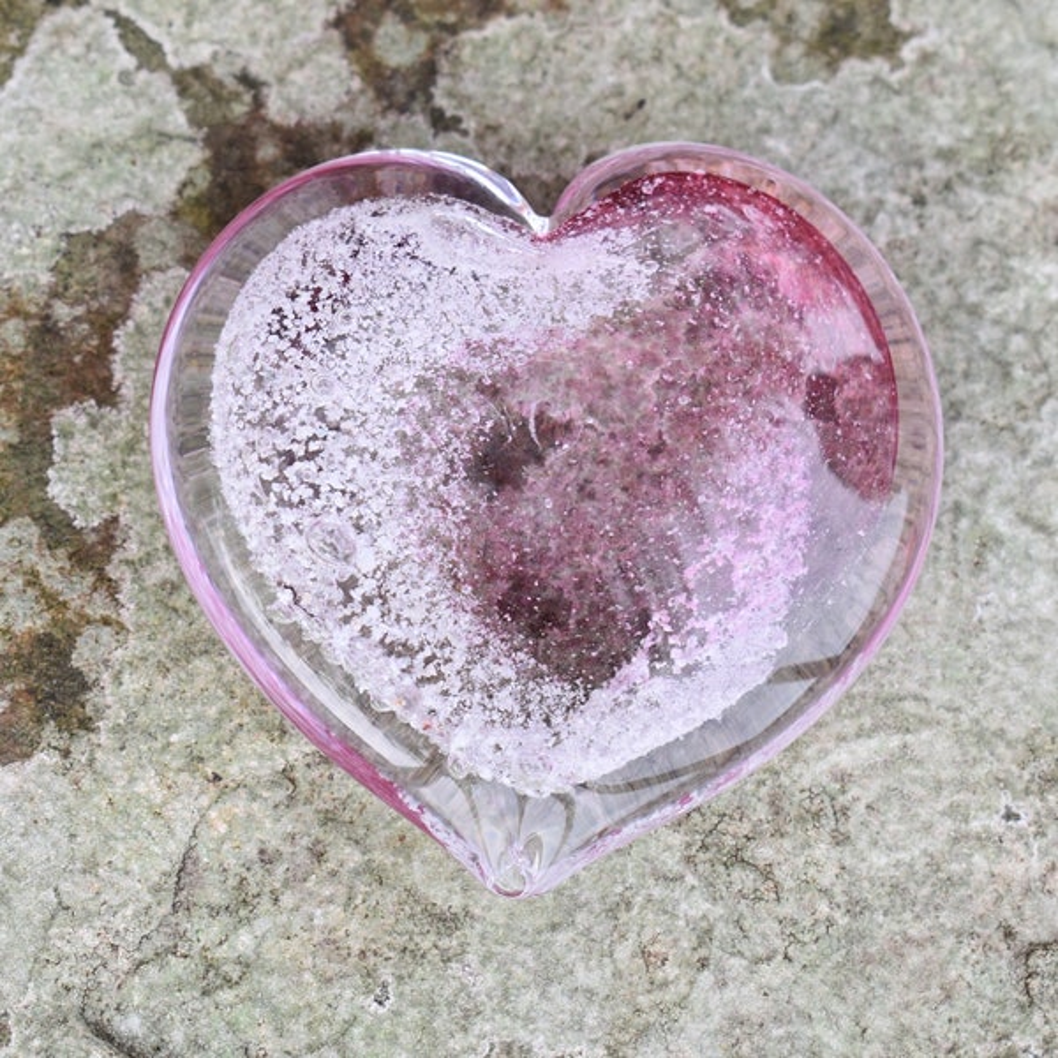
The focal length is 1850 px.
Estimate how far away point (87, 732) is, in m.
0.215
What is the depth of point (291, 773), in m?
0.215
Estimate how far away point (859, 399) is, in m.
0.193
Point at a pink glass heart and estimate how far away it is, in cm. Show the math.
Pixel: (549, 482)
Edges: (157, 461), (935, 503)
Apparent size = √((935 - 157)² + (503 - 461)²) = 779 px
True size ≈ 8.0 cm
Distance = focal length · true size / apparent size = 1850 · 8.0 / 779 = 19.0 cm
